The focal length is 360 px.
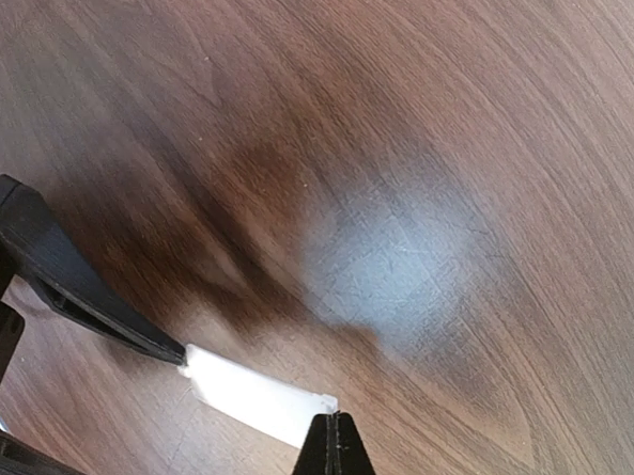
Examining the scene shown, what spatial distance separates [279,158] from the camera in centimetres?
16.4

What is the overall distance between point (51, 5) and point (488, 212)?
0.311 metres

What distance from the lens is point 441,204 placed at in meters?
0.161

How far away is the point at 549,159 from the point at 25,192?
22.6cm

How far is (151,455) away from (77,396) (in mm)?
56

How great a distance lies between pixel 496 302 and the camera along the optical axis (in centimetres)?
16.0

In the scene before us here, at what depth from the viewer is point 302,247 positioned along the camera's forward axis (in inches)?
6.44

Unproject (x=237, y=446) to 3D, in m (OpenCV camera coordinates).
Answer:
(-0.042, 0.109, 0.164)

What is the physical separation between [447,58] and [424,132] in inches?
1.76

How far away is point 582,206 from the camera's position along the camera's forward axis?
0.158 m

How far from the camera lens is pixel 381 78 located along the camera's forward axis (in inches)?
6.39

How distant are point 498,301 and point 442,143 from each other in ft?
0.267

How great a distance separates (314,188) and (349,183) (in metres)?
0.016

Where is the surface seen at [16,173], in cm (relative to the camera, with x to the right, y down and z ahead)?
(-18.9, -4.0, 17.1)

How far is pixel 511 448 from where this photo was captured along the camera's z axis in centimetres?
15.8

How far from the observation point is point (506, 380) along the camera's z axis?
159 millimetres

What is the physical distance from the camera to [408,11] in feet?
0.531

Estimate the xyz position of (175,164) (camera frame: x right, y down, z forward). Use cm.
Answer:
(-6.9, -3.5, 16.6)
